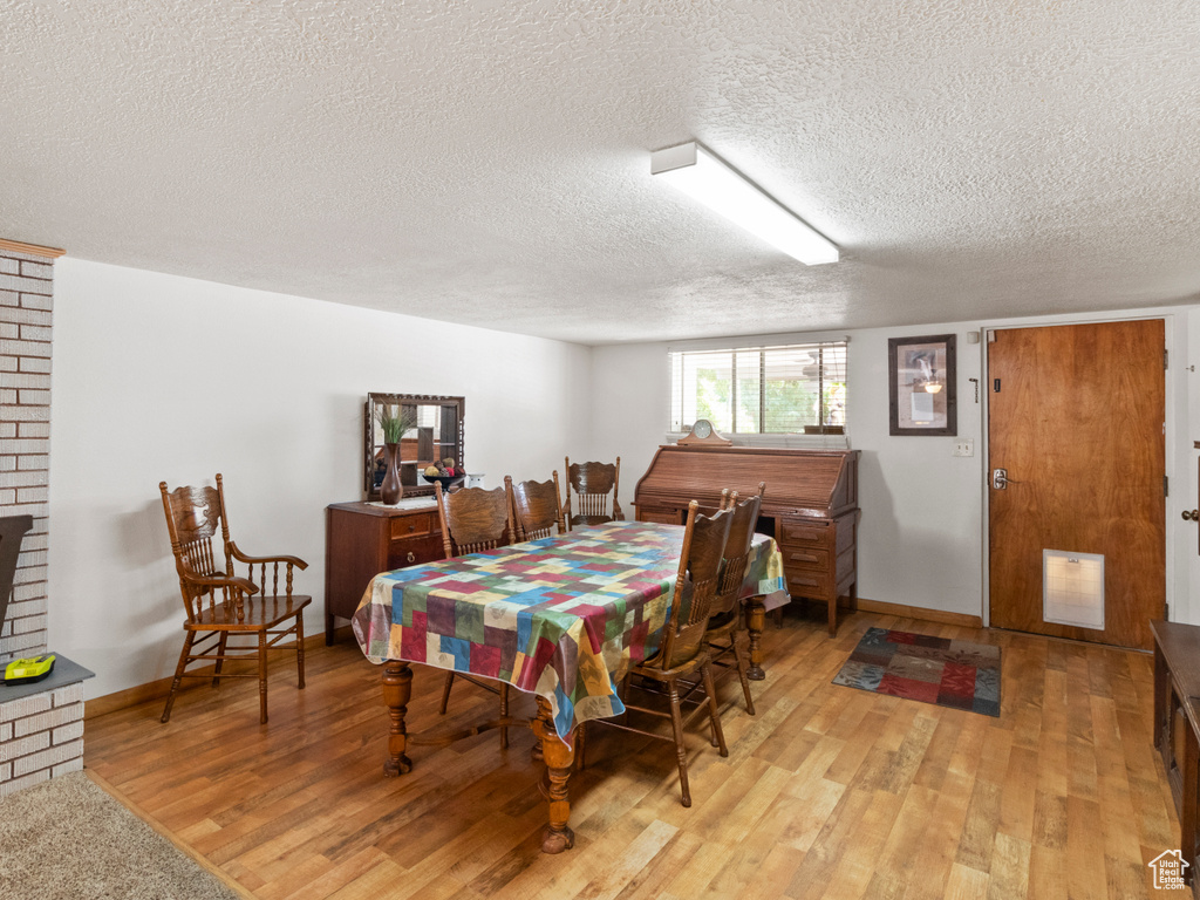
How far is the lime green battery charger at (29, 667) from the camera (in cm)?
253.9
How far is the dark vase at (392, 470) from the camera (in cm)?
411.3
